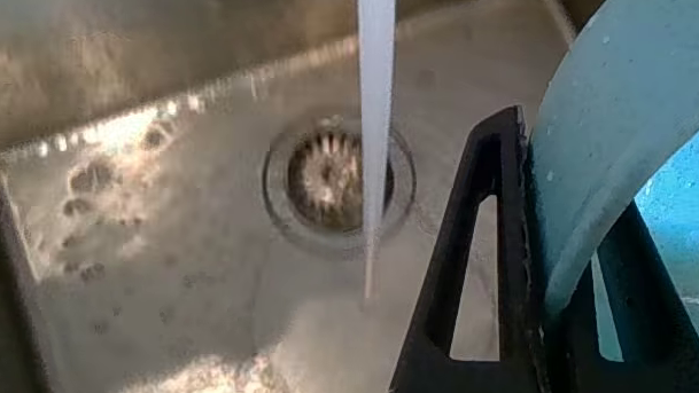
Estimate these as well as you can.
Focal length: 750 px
Prompt: Now find how far point 231,218 is from point 154,7. Measure in centimetres. Answer in JSON.
Response: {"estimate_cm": 16.8}

Prompt: please estimate depth for point 1,295
Measure in centimetres. Answer in JSON.
Response: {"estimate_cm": 52.9}

Prompt: Is point 231,218 or point 154,7 the nearer one? Answer in JSON.
Response: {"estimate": "point 154,7"}

